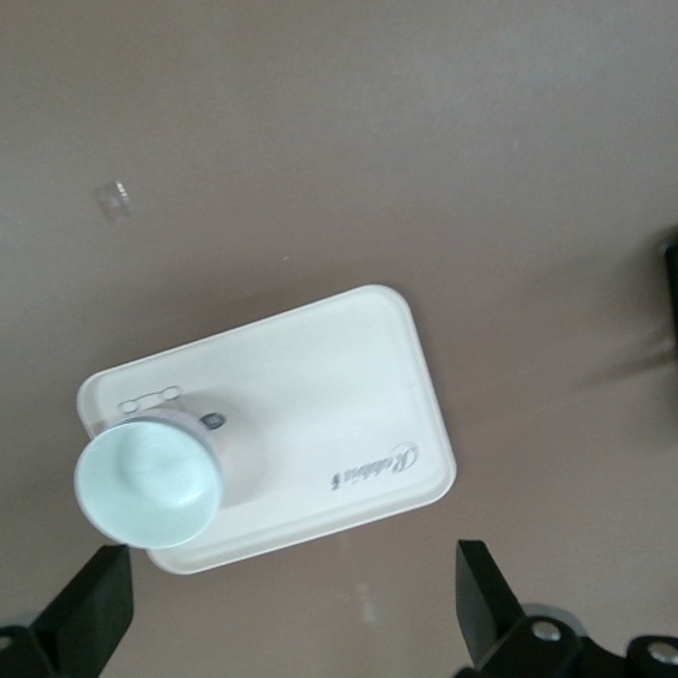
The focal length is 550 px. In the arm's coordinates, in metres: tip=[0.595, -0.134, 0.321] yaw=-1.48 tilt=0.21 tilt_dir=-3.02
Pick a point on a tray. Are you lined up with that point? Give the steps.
Tray: at (339, 408)
Where the gripper would land: (315, 306)
Gap right in the picture ≈ 0.019 m
Gap up in the picture ≈ -0.095 m
Picture right, in the arm's axes = (cos(yaw), sin(yaw)) = (cos(-1.48), sin(-1.48)) = (0.091, -0.996)
Picture up, in the arm's axes = (-sin(yaw), cos(yaw)) = (0.996, 0.091)
Move = gap right * picture right + gap up * picture up = 0.019 * (0.091, -0.996) + (-0.095) * (0.996, 0.091) = (-0.093, -0.028) m
Target = tip + move = (0.595, -0.134) + (-0.093, -0.028) = (0.502, -0.162) m
Distance to move = sqrt((-0.093)^2 + (-0.028)^2) = 0.097 m
Lined up (within 0.02 m)? 0.097 >= 0.02, so no
